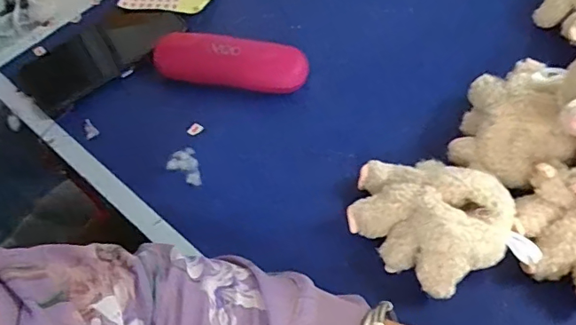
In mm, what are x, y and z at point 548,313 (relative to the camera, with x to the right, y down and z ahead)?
(196, 113, 363)

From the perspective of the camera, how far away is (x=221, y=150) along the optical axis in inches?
18.41

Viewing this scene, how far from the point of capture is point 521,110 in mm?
386

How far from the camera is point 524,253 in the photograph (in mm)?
351

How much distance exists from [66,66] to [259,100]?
20.3 cm

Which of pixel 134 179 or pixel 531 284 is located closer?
pixel 531 284

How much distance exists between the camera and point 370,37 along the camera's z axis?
0.53 meters

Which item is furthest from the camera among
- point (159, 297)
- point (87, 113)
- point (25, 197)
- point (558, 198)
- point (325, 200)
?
point (25, 197)

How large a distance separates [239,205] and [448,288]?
0.19 meters

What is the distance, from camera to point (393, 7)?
21.52 inches

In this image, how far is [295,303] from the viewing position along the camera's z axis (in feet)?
1.05

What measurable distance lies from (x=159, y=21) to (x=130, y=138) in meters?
0.14

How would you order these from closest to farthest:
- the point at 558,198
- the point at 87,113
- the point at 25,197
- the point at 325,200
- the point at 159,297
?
the point at 159,297 < the point at 558,198 < the point at 325,200 < the point at 87,113 < the point at 25,197

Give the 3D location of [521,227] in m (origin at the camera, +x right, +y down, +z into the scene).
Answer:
(0.173, 0.048, 0.361)

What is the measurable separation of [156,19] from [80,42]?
0.08 meters

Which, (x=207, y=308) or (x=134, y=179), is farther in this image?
(x=134, y=179)

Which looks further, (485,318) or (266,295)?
(485,318)

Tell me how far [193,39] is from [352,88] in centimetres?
16.2

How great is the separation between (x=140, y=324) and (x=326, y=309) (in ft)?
0.38

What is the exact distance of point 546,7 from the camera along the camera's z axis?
495 mm

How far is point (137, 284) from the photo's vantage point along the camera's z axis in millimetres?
323

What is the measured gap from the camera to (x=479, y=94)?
17.07 inches

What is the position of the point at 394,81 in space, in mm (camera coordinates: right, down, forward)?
(106, -80, 493)
